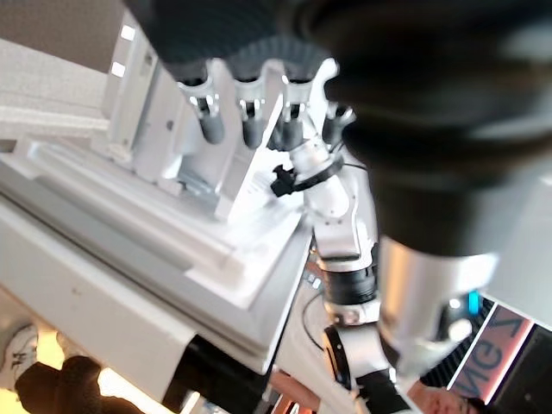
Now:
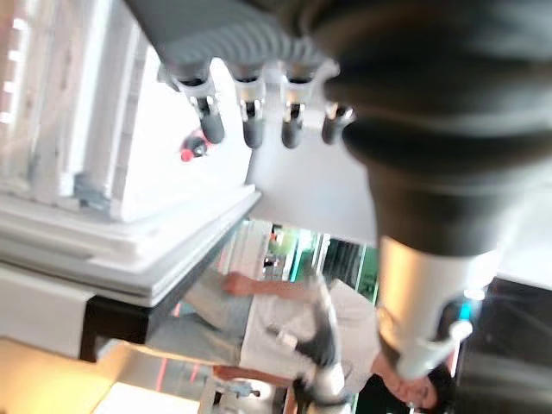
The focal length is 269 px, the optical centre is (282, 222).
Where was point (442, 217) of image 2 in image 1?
on the gripper
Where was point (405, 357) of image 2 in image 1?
on the gripper
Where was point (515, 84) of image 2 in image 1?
on the gripper
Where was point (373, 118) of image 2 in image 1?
on the gripper
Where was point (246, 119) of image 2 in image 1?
on the gripper
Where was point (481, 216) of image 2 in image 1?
on the gripper
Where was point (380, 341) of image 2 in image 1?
on the gripper
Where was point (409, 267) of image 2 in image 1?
on the gripper
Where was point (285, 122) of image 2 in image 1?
on the gripper
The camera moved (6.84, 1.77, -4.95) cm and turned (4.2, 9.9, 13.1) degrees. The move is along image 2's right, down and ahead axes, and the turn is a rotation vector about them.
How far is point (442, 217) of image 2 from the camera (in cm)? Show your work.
In image 1: it moves with the camera, so can't triangulate
Depth ≈ 6.7 cm
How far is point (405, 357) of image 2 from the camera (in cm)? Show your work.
In image 1: it moves with the camera, so can't triangulate
Depth ≈ 10.6 cm
